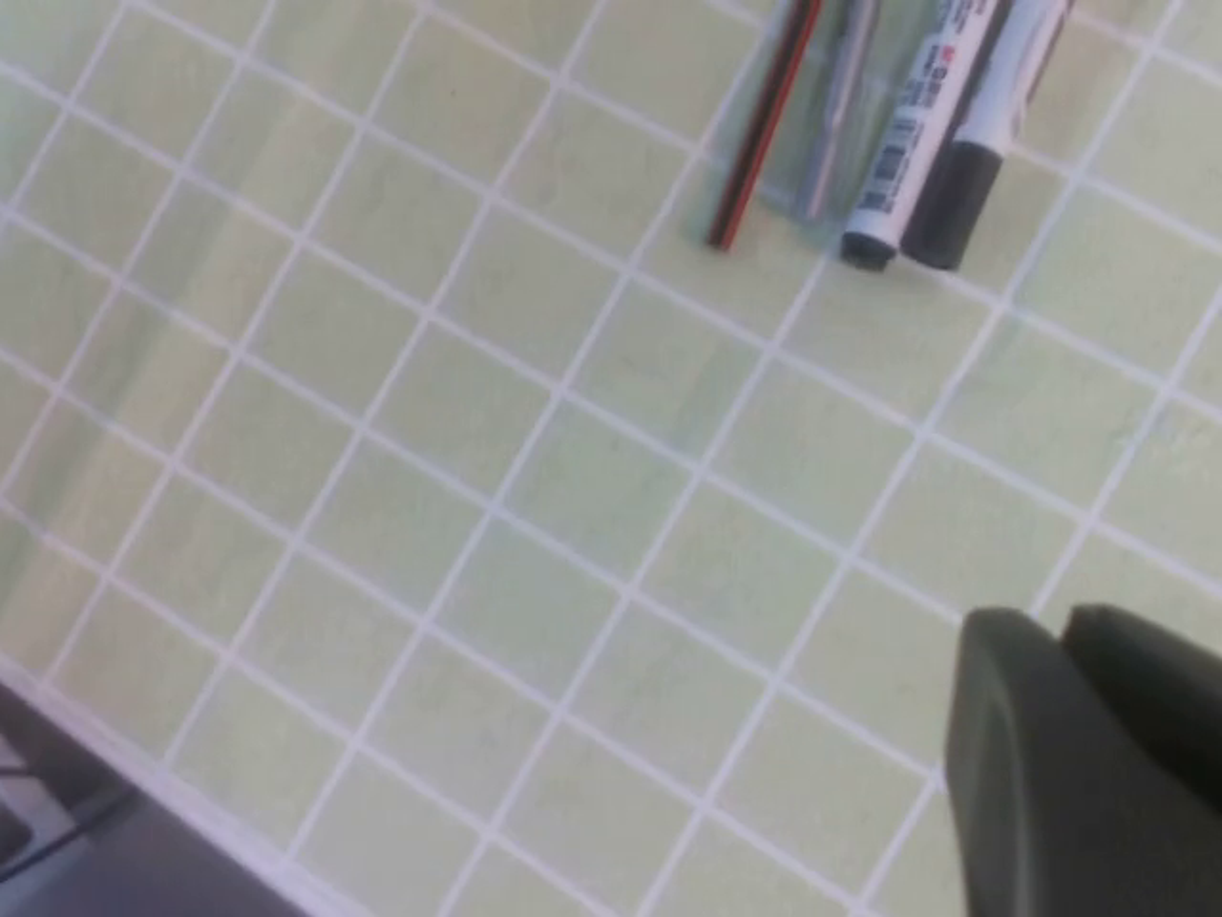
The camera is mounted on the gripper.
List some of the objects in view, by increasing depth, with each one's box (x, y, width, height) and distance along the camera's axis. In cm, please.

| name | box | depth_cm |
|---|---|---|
| whiteboard marker | [903, 0, 168, 269] | 30.8 |
| whiteboard marker | [842, 0, 160, 269] | 31.0 |
| grey pen | [794, 0, 86, 222] | 32.8 |
| red pencil | [706, 0, 117, 250] | 33.0 |

